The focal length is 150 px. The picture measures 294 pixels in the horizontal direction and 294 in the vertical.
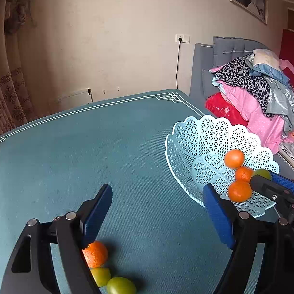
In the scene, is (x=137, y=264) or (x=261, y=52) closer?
(x=137, y=264)

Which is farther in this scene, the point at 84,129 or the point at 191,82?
the point at 191,82

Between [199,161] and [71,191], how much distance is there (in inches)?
9.33

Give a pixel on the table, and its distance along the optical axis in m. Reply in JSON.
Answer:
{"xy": [86, 147], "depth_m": 0.298}

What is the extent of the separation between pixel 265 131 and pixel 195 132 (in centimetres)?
98.2

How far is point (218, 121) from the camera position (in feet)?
0.916

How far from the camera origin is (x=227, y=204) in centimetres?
8.0

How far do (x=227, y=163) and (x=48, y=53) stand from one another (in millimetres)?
1389

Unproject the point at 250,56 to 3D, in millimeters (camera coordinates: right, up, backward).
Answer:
(998, 893, -974)

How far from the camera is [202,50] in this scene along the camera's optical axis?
4.006ft

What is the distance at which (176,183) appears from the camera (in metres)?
0.236

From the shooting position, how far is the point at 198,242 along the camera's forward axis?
164mm

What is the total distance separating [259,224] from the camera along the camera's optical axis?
2.32 inches

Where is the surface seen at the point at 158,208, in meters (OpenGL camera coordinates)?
(0.016, -0.091, -0.207)

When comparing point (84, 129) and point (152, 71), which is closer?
point (84, 129)

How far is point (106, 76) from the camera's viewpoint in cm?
119.5

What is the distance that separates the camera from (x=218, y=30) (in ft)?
3.861

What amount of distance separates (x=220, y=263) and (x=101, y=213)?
181mm
